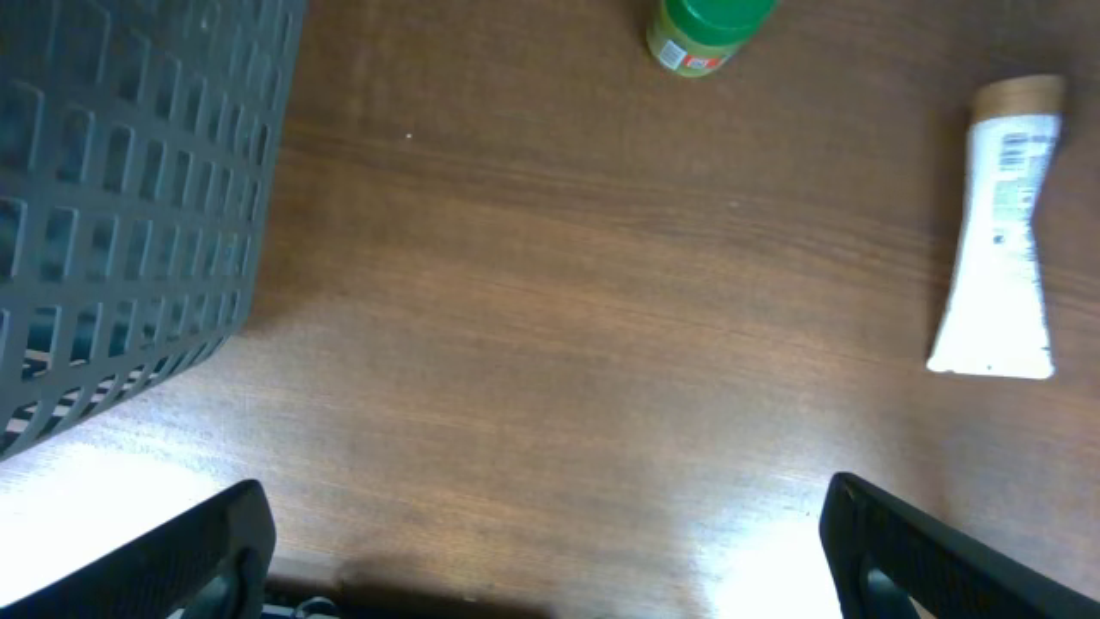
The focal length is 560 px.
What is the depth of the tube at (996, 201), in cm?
41.6
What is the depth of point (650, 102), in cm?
41.9
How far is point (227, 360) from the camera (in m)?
0.416
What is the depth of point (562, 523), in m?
0.431
